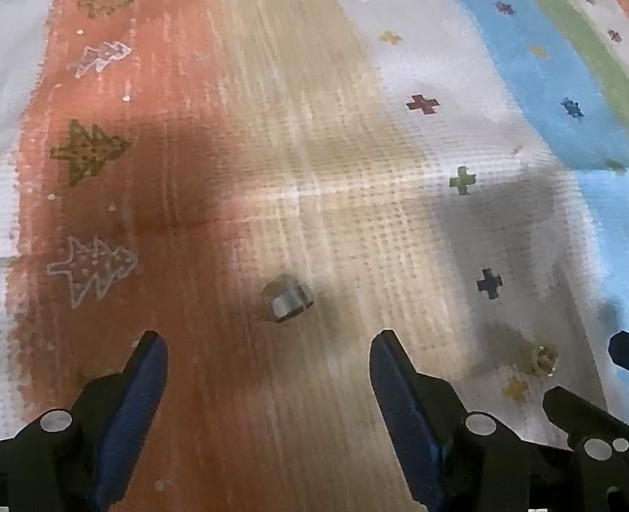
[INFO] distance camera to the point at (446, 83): 250 mm
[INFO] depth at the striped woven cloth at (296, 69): 234 mm
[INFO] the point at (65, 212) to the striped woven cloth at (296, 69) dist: 151 mm
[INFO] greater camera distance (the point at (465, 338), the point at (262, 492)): the point at (465, 338)
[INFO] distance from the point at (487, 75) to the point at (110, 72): 246 mm
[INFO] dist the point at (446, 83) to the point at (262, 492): 249 mm
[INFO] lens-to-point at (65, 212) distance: 179 mm
